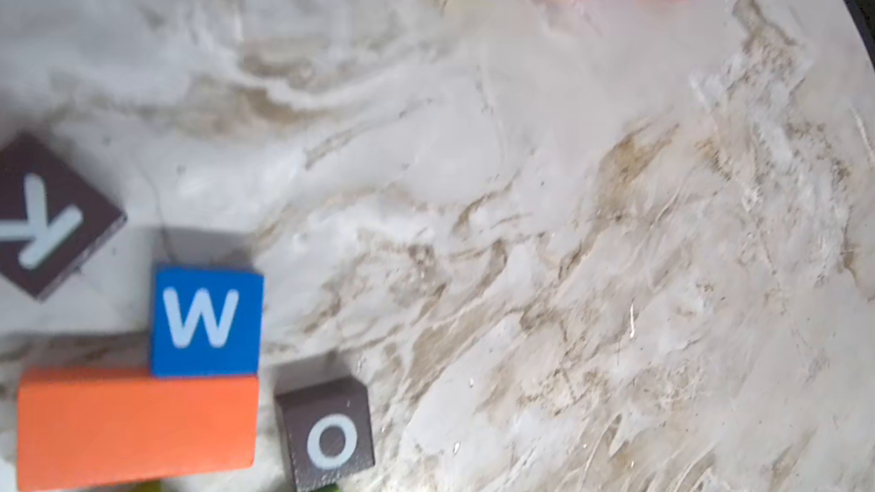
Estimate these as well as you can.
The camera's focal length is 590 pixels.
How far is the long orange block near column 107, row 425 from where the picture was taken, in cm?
approximately 16.6 centimeters
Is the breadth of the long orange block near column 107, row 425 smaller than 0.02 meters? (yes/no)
no
